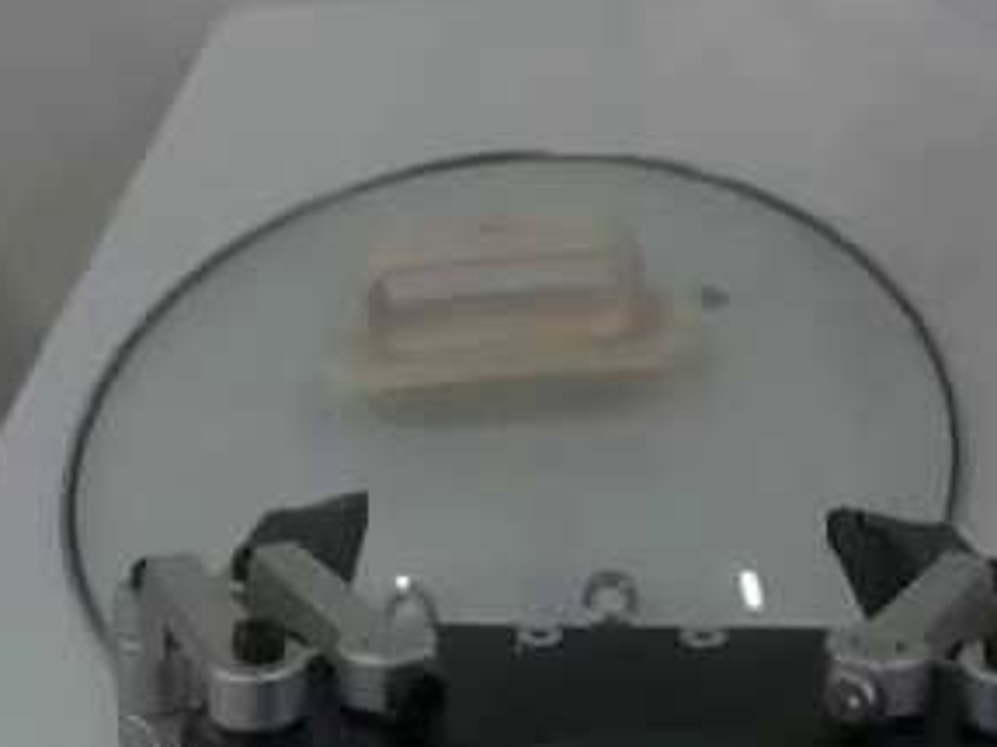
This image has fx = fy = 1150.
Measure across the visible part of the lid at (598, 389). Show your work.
Physical span ≈ 28.1 cm
Edge pixels: (99, 389), (950, 389)
Apparent span = 950 - 99 = 851 px
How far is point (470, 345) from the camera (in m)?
0.34
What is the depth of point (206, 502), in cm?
34.3
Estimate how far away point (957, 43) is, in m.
0.54
